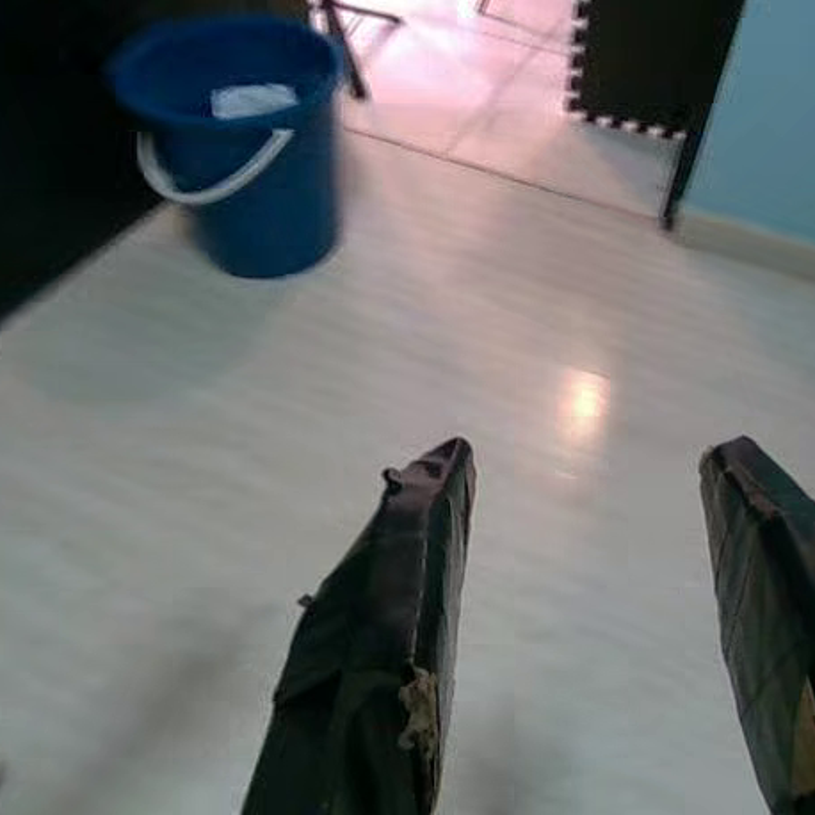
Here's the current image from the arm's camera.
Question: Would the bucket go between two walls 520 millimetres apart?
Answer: yes

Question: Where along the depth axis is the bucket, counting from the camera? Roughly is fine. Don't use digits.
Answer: nine hundred twenty-two millimetres

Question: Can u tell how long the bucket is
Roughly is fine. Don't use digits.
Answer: three hundred fifty millimetres

